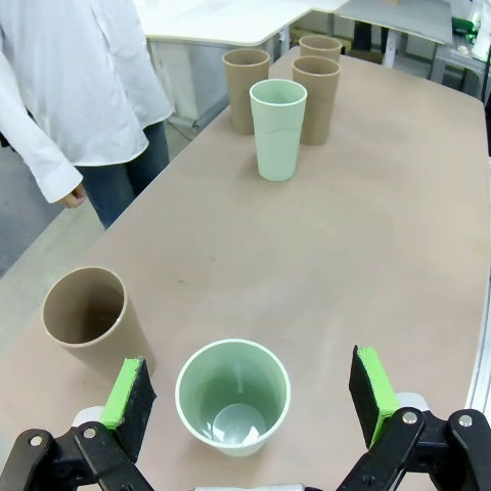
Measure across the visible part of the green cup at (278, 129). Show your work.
Real size ≈ 7.3 cm
Edge pixels: (255, 129), (301, 129)
Apparent size = 301 − 255 = 46 px
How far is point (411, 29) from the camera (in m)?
1.427
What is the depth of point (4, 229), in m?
1.919
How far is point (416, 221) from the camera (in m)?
0.553
